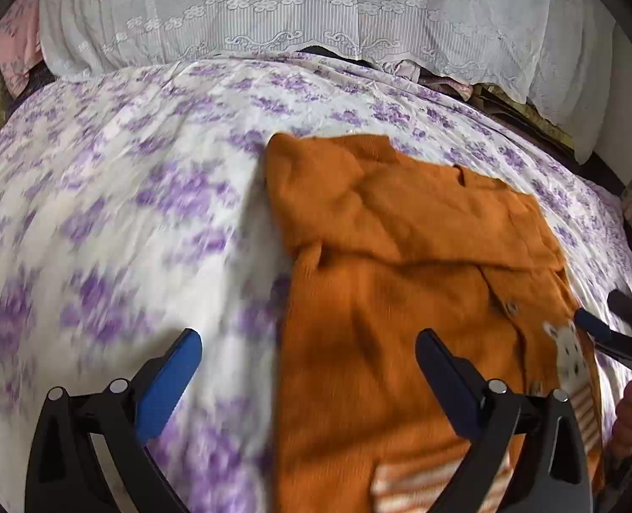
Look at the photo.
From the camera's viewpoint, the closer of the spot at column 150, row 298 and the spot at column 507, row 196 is the spot at column 150, row 298.
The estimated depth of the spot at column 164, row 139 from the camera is 204 mm.
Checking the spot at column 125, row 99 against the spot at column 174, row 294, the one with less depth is the spot at column 174, row 294.
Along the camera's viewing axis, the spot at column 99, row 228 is 132 mm out.
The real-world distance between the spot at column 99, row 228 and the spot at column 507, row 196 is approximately 396 mm.
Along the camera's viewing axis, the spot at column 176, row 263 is 131 mm out.
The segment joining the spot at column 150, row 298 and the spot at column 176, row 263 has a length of 26 mm.
